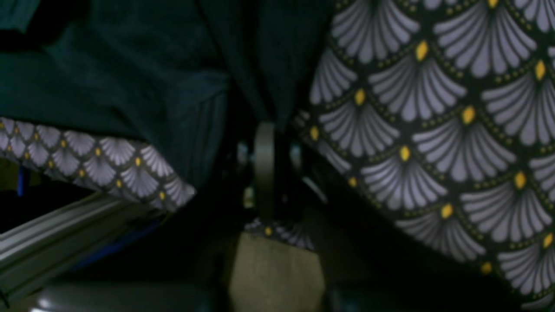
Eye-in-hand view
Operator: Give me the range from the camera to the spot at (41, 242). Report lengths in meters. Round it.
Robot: roughly 0.27 meters
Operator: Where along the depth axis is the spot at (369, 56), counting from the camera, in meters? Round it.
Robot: roughly 0.09 meters
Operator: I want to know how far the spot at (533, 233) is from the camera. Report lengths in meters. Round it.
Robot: roughly 0.08 meters
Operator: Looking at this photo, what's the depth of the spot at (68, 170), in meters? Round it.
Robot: roughly 0.17 meters
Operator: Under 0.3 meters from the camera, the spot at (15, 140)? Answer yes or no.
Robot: yes
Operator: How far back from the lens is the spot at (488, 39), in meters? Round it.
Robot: roughly 0.07 meters
